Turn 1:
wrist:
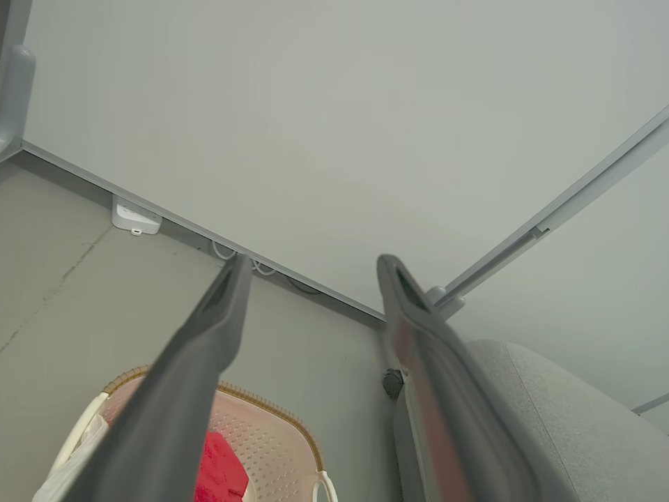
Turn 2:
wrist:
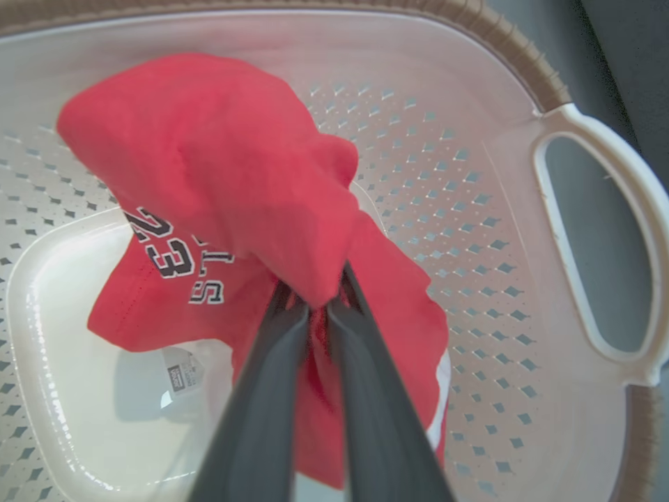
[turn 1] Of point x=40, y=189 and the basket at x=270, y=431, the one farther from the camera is point x=40, y=189.
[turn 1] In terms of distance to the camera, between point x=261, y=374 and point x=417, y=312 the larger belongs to point x=261, y=374.
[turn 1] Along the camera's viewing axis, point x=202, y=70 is 52.3 cm out.
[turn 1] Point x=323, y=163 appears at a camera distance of 63.7 cm.
